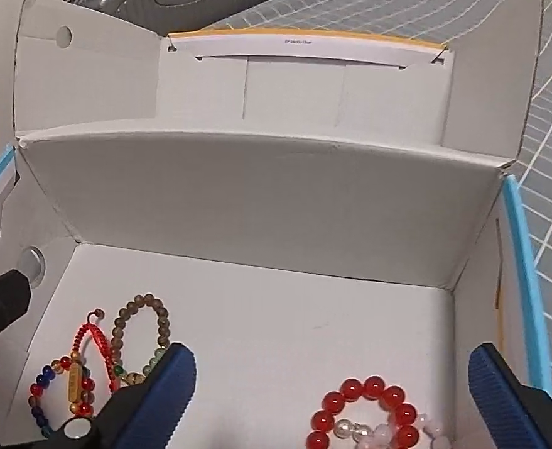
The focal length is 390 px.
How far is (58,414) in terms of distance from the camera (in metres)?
0.228

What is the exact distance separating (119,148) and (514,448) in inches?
9.80

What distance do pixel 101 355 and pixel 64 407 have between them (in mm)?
51

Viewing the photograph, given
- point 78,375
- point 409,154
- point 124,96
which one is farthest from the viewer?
point 124,96

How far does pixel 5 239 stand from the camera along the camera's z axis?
243 mm

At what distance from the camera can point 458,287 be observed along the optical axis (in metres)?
0.248

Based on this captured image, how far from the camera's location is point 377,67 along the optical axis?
38.8 cm

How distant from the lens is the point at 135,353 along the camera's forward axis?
255 millimetres

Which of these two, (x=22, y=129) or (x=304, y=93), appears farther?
(x=304, y=93)

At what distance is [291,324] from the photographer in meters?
0.261

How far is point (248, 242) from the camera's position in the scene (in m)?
0.274

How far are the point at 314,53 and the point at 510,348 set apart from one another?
0.360m

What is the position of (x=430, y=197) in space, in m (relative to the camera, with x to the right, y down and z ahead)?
(0.086, -0.016, 0.204)

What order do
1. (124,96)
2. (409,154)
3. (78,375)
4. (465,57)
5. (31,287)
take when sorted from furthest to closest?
1. (124,96)
2. (465,57)
3. (31,287)
4. (78,375)
5. (409,154)

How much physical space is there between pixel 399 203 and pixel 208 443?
0.187 meters

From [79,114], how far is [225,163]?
187 mm

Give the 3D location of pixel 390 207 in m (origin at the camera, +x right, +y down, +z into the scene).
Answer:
(0.066, -0.010, 0.218)

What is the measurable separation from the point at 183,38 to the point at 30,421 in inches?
16.86

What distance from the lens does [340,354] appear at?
0.793 ft

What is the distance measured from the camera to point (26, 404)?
234mm

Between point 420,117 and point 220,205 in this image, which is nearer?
point 220,205

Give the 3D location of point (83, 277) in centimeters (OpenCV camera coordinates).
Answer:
(-17.0, 4.2, 30.7)
